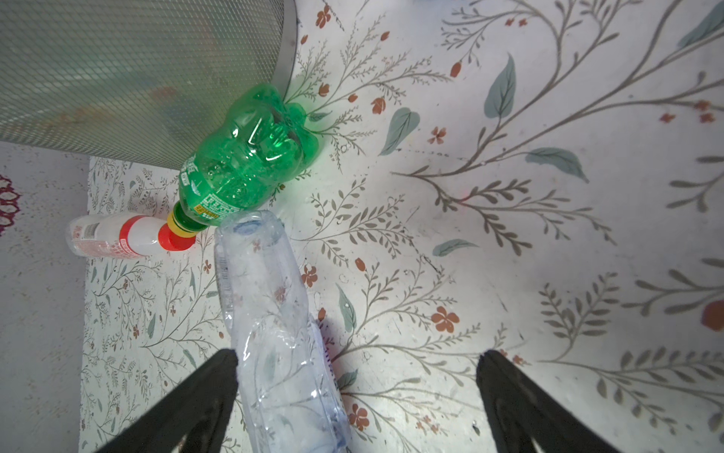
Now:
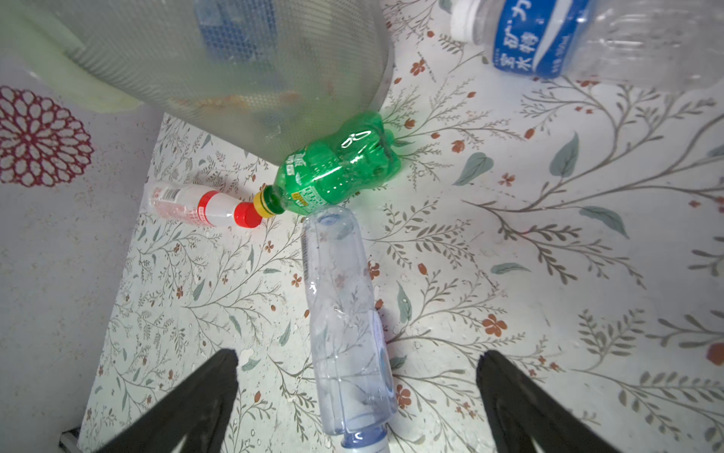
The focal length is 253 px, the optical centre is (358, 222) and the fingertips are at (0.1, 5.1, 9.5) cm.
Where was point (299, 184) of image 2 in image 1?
[198, 195]
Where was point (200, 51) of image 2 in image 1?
out of view
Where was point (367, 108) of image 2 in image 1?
[268, 82]
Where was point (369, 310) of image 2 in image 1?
[312, 322]
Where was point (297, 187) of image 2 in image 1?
[197, 198]
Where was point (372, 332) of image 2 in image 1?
[317, 347]
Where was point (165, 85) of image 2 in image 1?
out of view
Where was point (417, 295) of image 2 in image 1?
[358, 296]
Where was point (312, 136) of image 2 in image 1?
[207, 131]
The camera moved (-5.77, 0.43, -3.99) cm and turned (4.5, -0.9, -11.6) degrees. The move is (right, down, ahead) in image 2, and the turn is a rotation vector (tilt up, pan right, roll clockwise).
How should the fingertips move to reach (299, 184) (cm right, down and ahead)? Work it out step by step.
Same point in image 1: (198, 195)
Lens distortion: small
Without the rotation = (198, 195) rotated by (-4.5, 0.9, 11.6) degrees = (212, 184)
Parallax in x = 212 - 299 = -87 px
Pixels from centre = 212 - 358 = -146 px
Depth = (focal length * move right - pixels from centre * move ahead) / parallax = (253 * (-5.77) - (-146) * (-3.99)) / (-87) = (-1459.81 - 582.54) / (-87) = -2042.35 / (-87) = 23.5 cm
Right of the camera: about -5.4 cm
Down from the camera: about -3.2 cm
Offset = (right, down, depth) - fingertips = (-5.4, -3.2, 23.5) - (0.1, 5.1, 9.5) = (-5.5, -8.3, 14.0) cm
Is that point where the fingertips would close? no
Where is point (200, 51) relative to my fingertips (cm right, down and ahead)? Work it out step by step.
Same point in image 1: out of view, so can't triangulate
Depth: about 16.9 cm
Right of the camera: about -10.6 cm
Down from the camera: about -10.6 cm
Offset = (right, down, depth) - fingertips = (-10.6, -10.6, 16.9) - (0.1, 5.1, 9.5) = (-10.7, -15.7, 7.4) cm
Is that point where the fingertips would close? no
